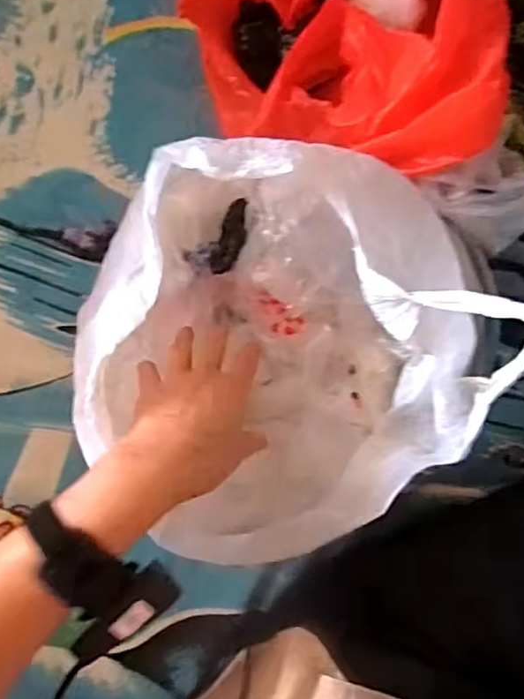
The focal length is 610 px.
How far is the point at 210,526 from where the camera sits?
18.42 inches

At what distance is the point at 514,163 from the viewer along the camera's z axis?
56.2cm

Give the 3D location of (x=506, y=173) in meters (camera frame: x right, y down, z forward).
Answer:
(0.227, -0.162, 0.562)

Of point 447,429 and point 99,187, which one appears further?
point 99,187

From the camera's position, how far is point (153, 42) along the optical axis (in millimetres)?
643

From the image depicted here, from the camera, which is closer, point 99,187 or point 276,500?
point 276,500

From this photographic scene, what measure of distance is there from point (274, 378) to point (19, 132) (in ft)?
1.214

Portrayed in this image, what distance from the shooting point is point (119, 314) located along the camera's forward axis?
409 mm

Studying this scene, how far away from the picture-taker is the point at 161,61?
2.098 feet

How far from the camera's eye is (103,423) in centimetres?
41.9

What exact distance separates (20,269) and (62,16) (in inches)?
10.70

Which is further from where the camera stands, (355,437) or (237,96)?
(237,96)

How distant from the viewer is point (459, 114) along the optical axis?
1.648ft

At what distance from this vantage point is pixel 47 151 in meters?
0.636

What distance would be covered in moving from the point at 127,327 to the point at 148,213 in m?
0.078

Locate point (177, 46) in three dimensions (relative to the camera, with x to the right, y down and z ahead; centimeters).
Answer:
(-8.7, -31.4, 64.0)

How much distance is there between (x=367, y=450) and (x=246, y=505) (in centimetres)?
10.9

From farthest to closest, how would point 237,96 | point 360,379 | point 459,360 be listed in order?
point 237,96
point 360,379
point 459,360

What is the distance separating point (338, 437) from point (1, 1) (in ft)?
1.867

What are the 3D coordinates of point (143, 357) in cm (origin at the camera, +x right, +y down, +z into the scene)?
(-10.3, 0.7, 53.0)

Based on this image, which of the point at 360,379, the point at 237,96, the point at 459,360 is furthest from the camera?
the point at 237,96

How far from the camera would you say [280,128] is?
0.575 metres

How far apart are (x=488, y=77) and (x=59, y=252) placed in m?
0.431
